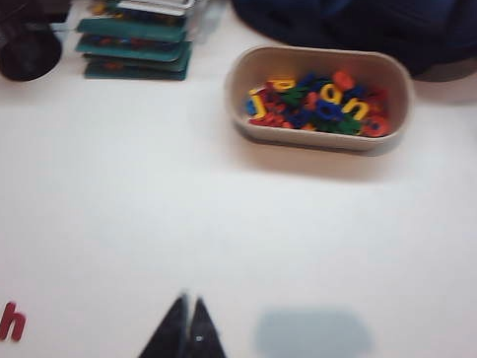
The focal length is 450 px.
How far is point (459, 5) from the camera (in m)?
0.481
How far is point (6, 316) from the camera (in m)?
0.411
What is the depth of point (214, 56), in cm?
56.7
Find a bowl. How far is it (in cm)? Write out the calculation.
Location: (316, 132)
Edges: (228, 90), (410, 108)
Span in the image = √((410 - 228)² + (108 - 90)²) = 183 px
Physical span ≈ 18.7 cm
Depth = focal length × physical span / span in the image = 450 × 18.7 / 183 = 46.0 cm
